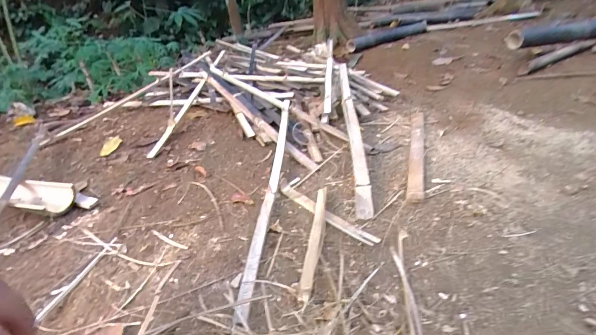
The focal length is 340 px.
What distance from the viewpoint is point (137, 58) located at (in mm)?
2034

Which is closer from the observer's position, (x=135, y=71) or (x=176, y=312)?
(x=176, y=312)

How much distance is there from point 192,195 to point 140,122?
0.659 m

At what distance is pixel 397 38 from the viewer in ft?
7.100

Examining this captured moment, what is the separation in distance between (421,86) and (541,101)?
1.459ft

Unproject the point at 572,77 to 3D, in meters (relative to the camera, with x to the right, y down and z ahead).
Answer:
(1.141, -0.373, 1.399)

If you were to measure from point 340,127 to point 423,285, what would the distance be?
2.422ft

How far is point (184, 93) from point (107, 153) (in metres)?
0.617

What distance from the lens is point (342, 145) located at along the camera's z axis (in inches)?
43.87

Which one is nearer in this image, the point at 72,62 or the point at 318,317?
the point at 318,317

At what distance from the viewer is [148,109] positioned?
1555 millimetres

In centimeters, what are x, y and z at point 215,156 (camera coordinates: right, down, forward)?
(-28.1, -3.7, 114.8)

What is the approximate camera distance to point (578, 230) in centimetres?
72.9

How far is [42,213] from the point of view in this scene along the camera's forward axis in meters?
0.874

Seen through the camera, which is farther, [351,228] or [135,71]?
[135,71]

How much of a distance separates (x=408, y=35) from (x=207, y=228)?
72.79 inches

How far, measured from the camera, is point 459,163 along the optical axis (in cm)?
97.5

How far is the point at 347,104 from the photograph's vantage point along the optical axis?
1240 mm

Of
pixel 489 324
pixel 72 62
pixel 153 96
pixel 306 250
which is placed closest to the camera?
pixel 489 324

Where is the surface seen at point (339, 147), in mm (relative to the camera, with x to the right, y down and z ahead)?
(137, -67, 1110)

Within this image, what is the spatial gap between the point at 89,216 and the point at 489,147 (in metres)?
1.164

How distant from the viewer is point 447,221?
0.792 metres

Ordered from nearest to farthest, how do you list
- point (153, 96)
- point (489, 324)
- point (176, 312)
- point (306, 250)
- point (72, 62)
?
1. point (489, 324)
2. point (176, 312)
3. point (306, 250)
4. point (153, 96)
5. point (72, 62)
